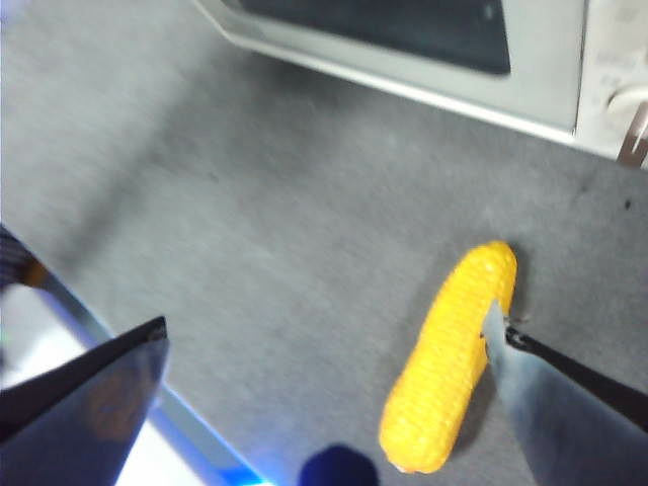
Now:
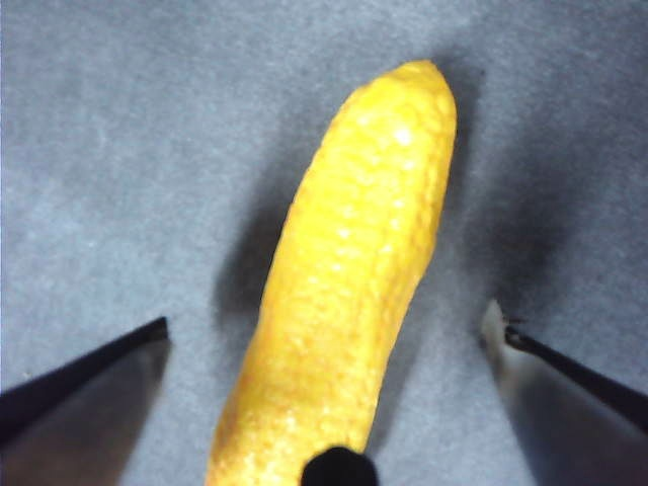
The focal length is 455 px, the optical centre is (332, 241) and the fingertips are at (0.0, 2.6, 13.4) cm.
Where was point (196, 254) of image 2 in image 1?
[384, 322]
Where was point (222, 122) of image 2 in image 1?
[405, 261]
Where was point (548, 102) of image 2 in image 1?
[566, 265]
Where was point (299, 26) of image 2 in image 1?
[448, 226]
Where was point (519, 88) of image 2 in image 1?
[552, 258]
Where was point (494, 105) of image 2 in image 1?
[539, 264]
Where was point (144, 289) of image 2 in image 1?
[355, 338]
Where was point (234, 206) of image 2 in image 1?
[406, 299]
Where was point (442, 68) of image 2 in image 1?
[513, 246]
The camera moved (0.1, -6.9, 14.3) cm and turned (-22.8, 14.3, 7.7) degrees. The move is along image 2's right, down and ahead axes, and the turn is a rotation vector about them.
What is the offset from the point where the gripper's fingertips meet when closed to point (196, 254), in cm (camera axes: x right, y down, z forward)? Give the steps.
Match in image 1: (384, 322)
Lens distortion: small
With the camera's turn undone = (384, 322) rotated by (22.8, -14.3, -7.7) degrees = (267, 138)
Shift in y = 138 − 254 = -116 px
Pixels from centre = 138 − 241 = -103 px
Depth = (focal length × move down − pixels from centre × move ahead) ÷ shift = (455 × (-6.9) − (-103) × 14.3) ÷ (-116) = (-3139.5 − (-1472.9)) ÷ (-116) = -1666.6 ÷ (-116) = 14.4 cm
Right of the camera = (x − centre x) × depth ÷ focal length = (196 − 332) × 14.4 ÷ 455 = -4.3 cm
Down from the camera = (y − centre y) × depth ÷ focal length = (254 − 241) × 14.4 ÷ 455 = 0.4 cm
Offset = (right, down, depth) − fingertips = (-4.3, 0.4, 14.4) − (0.0, 2.6, 13.4) = (-4.3, -2.2, 1.0) cm
Between the fingers? no
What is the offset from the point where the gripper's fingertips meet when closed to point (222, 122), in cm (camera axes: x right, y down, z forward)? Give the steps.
Match in image 1: (405, 261)
Lens distortion: small
With the camera's turn undone = (405, 261) rotated by (22.8, -14.3, -7.7) degrees = (280, 70)
Shift in x = 280 − 222 = 58 px
Pixels from centre = 280 − 332 = -52 px
Depth = (focal length × move right − pixels from centre × move ahead) ÷ shift = (455 × 0.1 − (-52) × 14.3) ÷ 58 = (45.5 − (-743.6)) ÷ 58 = 789.1 ÷ 58 = 13.6 cm
Right of the camera = (x − centre x) × depth ÷ focal length = (222 − 332) × 13.6 ÷ 455 = -3.3 cm
Down from the camera = (y − centre y) × depth ÷ focal length = (122 − 241) × 13.6 ÷ 455 = -3.6 cm
Offset = (right, down, depth) − fingertips = (-3.3, -3.6, 13.6) − (0.0, 2.6, 13.4) = (-3.3, -6.2, 0.2) cm
Between the fingers? no
